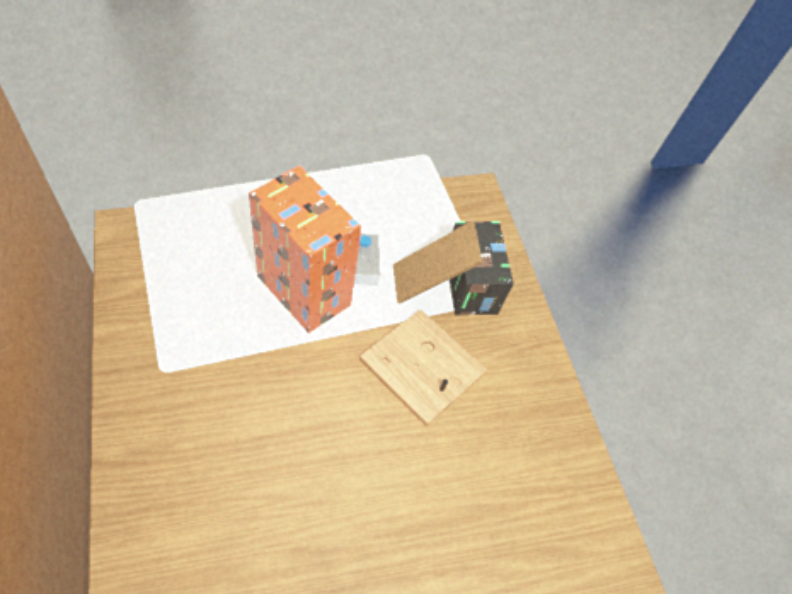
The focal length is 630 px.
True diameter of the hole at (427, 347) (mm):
23
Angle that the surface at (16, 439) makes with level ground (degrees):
90
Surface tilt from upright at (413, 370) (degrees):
89
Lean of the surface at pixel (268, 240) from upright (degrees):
0
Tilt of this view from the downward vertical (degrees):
34
